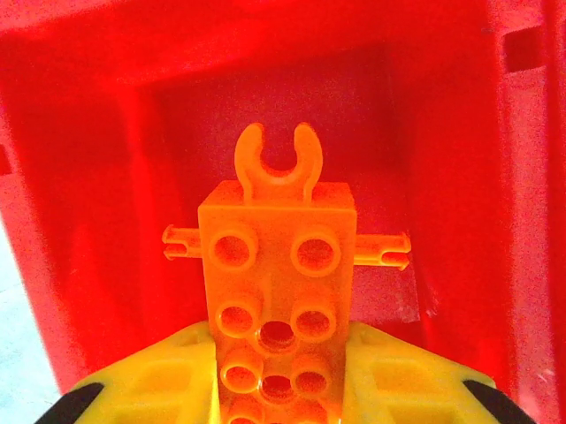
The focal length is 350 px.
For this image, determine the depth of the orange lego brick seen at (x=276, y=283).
74 mm

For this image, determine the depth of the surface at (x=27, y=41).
77 mm

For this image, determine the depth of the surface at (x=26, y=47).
78 mm

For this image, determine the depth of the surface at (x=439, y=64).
88 mm

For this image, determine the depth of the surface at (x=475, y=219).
85 mm

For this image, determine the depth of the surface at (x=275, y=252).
71 mm

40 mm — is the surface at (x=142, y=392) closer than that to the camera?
Nope

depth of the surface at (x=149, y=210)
131 mm

